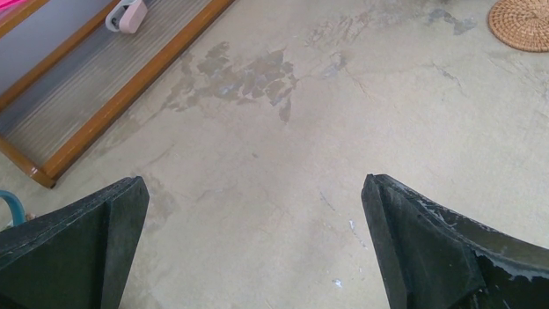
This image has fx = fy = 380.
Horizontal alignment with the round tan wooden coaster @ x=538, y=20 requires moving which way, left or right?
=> My answer: right.
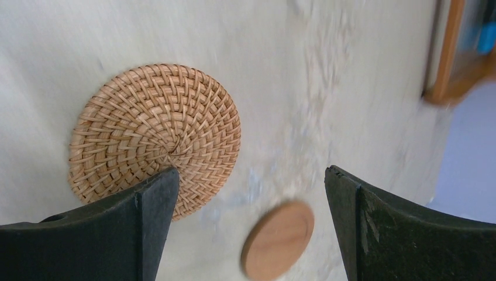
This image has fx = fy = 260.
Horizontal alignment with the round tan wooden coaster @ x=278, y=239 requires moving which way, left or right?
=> My answer: right.
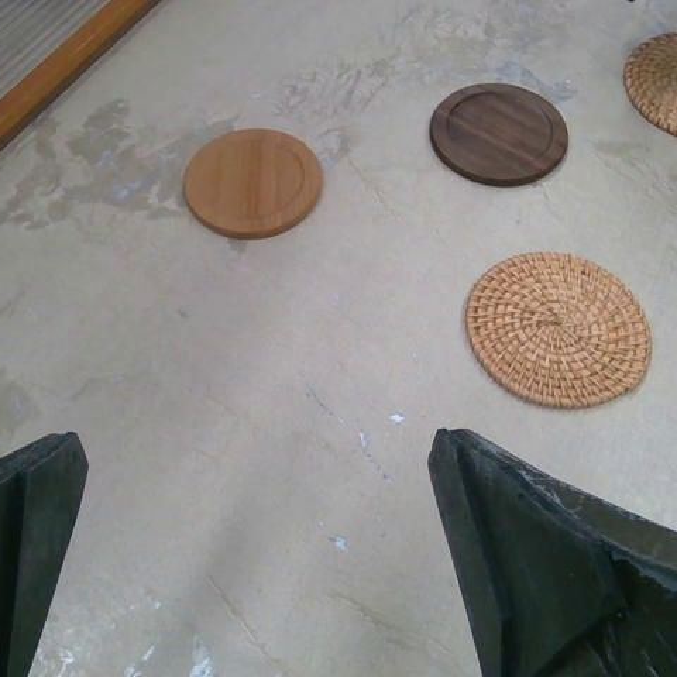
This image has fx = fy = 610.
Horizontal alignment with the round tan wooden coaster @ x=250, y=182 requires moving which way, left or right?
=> My answer: left.
